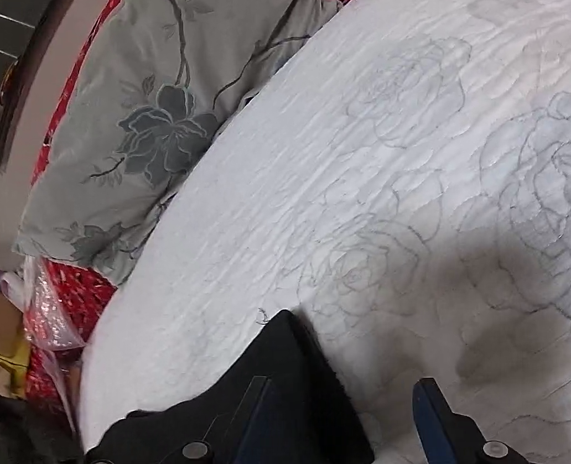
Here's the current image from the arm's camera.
What's the depth to point (545,77)? Reply in plain English.
=> Seen from the camera, point (545,77) lies at a depth of 12.7 cm.
Q: distance between point (180,239) and point (470,24)? Reply in plain English.
=> Between point (180,239) and point (470,24), the distance is 36.5 cm.
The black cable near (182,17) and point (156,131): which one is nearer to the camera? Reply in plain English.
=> No black cable in view, so I can't say.
I want to know how far point (219,26) is from the grey floral pillow near (164,99). Reply in plain English.
=> Measured in 3D, the distance from point (219,26) to the grey floral pillow near (164,99) is 12.1 cm.
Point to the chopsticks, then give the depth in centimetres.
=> I can't tell, because I don't see any chopsticks.
